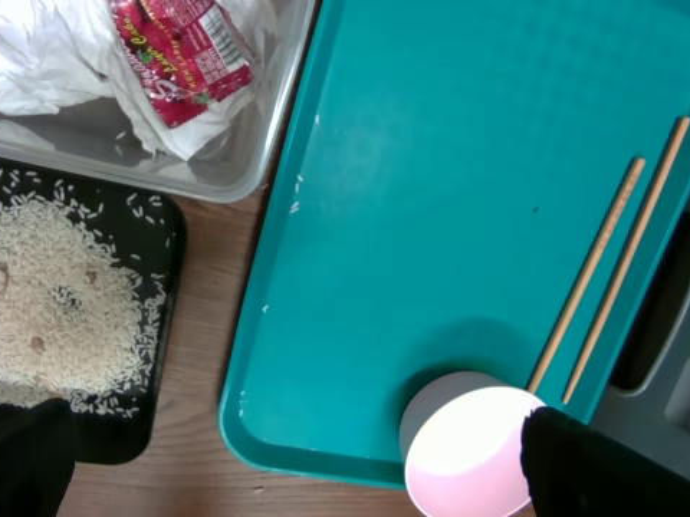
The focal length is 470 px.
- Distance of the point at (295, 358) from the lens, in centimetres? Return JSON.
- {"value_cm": 34.8}
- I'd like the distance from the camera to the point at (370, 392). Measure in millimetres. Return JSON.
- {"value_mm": 370}
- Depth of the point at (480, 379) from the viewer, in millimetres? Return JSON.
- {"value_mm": 366}
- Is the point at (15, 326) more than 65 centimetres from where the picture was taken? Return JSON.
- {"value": false}
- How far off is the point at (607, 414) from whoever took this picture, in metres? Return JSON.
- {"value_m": 0.414}
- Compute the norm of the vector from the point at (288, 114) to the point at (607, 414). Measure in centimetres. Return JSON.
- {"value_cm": 36.1}
